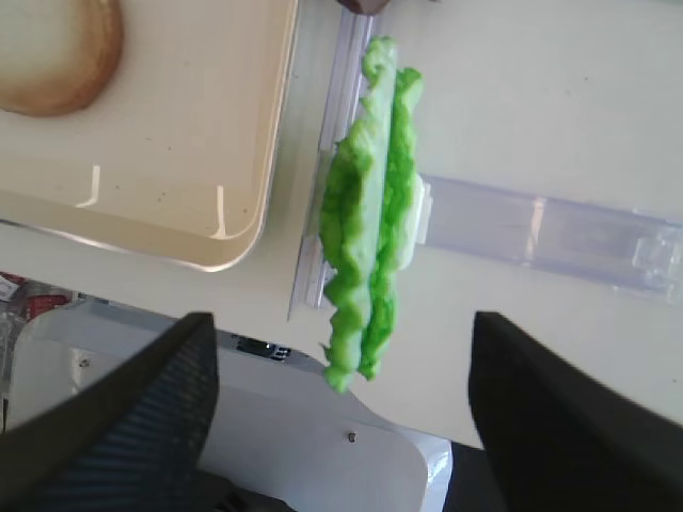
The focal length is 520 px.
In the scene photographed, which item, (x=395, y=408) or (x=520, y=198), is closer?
(x=520, y=198)

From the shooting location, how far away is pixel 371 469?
1.735 feet

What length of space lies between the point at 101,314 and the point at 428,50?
499 mm

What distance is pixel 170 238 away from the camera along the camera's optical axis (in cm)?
27.0

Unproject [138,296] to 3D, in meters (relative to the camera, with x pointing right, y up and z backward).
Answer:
(-0.114, -0.031, -0.290)

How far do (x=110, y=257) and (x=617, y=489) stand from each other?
279 millimetres

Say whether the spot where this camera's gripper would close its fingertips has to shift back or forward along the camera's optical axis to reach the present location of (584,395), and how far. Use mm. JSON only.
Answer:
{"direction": "back", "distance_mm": 41}

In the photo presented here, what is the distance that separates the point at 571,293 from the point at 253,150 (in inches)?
6.71

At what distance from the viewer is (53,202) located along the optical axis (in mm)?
287

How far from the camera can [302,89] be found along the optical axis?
0.258 meters

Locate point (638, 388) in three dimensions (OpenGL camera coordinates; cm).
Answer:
(14.0, -7.1, -25.1)

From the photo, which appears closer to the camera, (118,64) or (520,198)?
(520,198)

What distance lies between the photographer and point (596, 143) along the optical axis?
0.782ft

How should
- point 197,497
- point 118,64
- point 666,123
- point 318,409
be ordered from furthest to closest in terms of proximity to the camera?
point 318,409 → point 197,497 → point 118,64 → point 666,123

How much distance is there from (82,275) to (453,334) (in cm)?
20.5

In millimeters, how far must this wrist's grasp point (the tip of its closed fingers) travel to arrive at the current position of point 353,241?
26

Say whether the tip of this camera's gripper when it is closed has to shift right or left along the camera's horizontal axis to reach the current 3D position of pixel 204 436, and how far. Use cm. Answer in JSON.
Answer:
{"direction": "left", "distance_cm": 3.0}

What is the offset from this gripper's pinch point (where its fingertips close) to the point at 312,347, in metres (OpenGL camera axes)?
(-0.017, -0.032, -0.155)

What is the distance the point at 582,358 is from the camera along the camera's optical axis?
0.831 ft

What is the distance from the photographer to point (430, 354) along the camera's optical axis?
10.47 inches

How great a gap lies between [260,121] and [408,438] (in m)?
0.379

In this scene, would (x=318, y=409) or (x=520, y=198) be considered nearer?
(x=520, y=198)

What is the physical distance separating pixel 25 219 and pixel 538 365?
27.2cm

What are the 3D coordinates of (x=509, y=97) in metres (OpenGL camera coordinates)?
(0.076, 0.066, -0.242)

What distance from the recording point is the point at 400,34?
0.246 meters

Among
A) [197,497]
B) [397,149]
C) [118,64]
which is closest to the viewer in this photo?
[397,149]

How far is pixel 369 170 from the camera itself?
0.130 m
